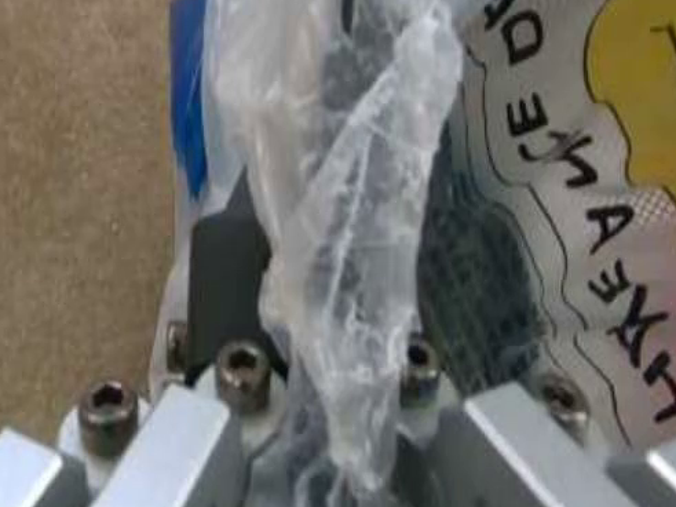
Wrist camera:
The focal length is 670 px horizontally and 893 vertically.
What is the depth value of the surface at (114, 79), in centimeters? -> 39.7 cm, roughly.
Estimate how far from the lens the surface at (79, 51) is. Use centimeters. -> 39.2 cm, roughly.
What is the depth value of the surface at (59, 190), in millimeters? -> 364 mm from the camera.
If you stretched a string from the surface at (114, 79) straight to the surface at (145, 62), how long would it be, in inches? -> It's about 0.9 in.
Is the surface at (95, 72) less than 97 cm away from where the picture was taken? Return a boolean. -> True
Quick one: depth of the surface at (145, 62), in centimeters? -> Its depth is about 40.9 cm.
